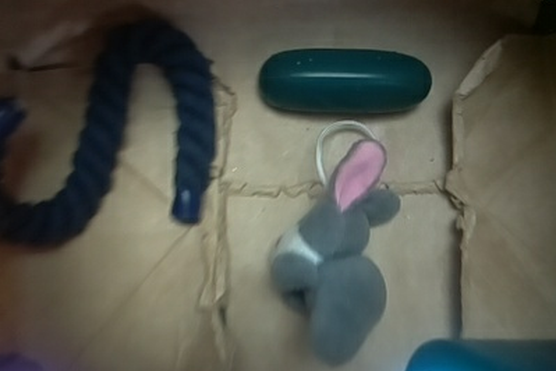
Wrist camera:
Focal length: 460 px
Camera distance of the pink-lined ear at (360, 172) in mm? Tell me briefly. Roughly 165 mm from the viewpoint.
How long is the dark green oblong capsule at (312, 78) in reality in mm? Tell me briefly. Roughly 71 mm at its longest.
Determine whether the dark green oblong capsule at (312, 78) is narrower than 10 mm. No
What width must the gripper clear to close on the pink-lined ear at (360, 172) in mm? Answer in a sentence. It measures about 16 mm.
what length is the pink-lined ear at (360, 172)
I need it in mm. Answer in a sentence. I make the pink-lined ear at (360, 172) about 26 mm.
